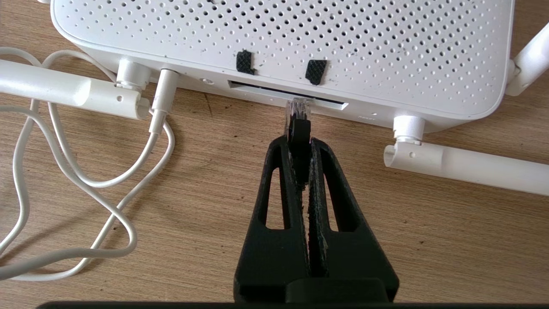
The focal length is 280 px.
Query: From where the camera is, is the spot at pixel x=347, y=132 the more distant one compared to the spot at pixel x=173, y=19? Write 1 for yes and 0 for no.
Result: 1
Query: distance camera the plug at x=64, y=90
(in mm)
Result: roughly 121 mm
Query: Give the 3D distance separating the plug at x=64, y=90 and the white router at x=300, y=43. (in mm)
Result: roughly 103 mm
Query: So how much further back is the spot at pixel x=534, y=101 than the white router at x=300, y=43, then? (in mm)
Result: roughly 40 mm
Query: please estimate depth for the spot at pixel x=437, y=146
(in mm)
Result: roughly 124 mm
Query: Calculate the distance from the spot at pixel x=376, y=175 to the spot at pixel x=86, y=103. (in mm)
Result: roughly 142 mm
Query: What's the depth of the spot at pixel x=86, y=103 in this frame? (in mm)
Result: roughly 120 mm
Query: What's the depth of the spot at pixel x=376, y=175 in this frame? (in mm)
Result: roughly 148 mm
